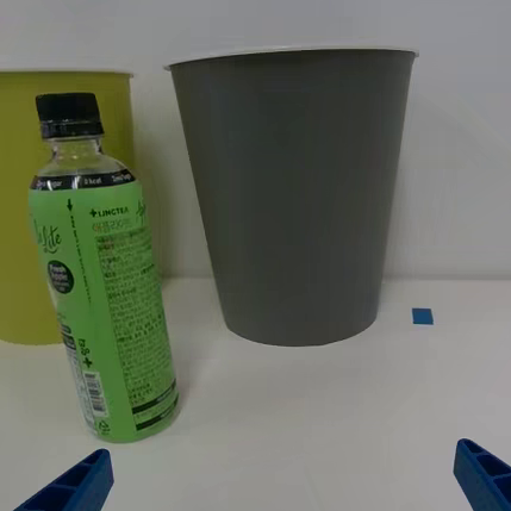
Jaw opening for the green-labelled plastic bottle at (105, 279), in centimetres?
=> 6.0 cm
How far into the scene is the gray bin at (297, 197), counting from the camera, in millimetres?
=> 354 mm
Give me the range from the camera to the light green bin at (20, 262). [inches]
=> 16.0 in
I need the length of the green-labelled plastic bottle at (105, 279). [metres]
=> 0.206 m
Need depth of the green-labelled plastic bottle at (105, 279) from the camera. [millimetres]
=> 258 mm
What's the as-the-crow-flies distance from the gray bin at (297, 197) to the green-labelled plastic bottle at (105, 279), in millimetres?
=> 162 mm
